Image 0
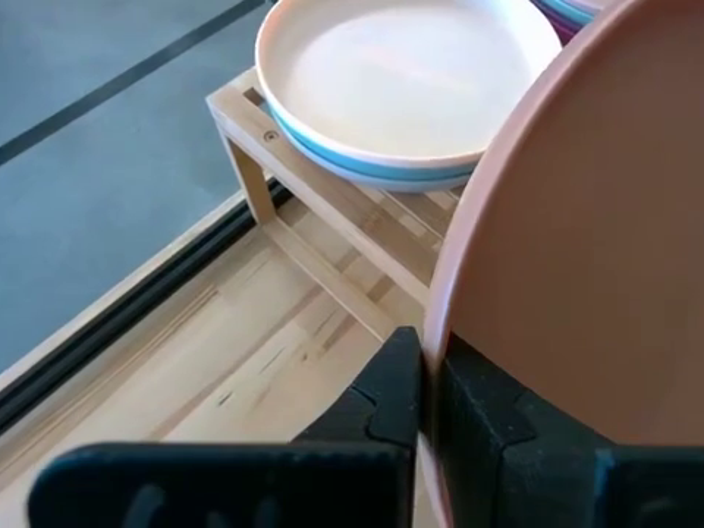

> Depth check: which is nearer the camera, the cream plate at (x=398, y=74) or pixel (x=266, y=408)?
The cream plate at (x=398, y=74)
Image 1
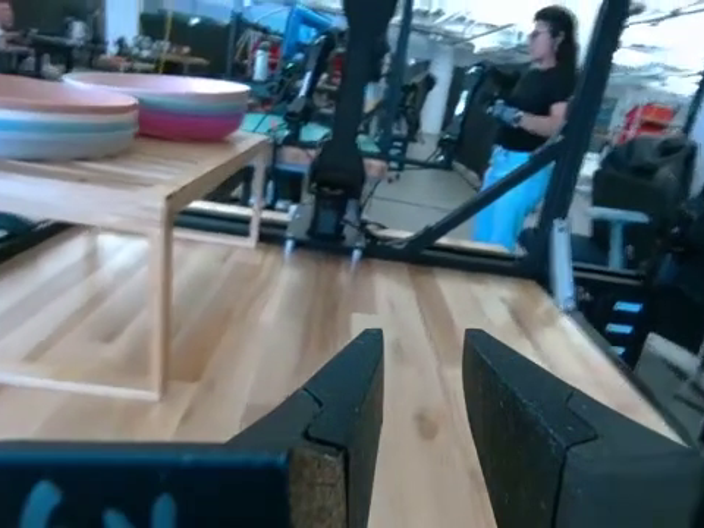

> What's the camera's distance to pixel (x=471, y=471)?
Around 35.7 cm
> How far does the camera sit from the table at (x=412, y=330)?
Around 56.3 cm
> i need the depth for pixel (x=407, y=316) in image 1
Around 60.0 cm
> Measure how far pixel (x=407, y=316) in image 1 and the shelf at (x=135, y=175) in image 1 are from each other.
Around 35.4 cm
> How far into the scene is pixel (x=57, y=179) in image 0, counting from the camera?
Around 158.1 cm
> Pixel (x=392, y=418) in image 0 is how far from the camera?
Around 6.4 cm
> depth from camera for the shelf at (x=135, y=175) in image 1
Around 37.0 cm
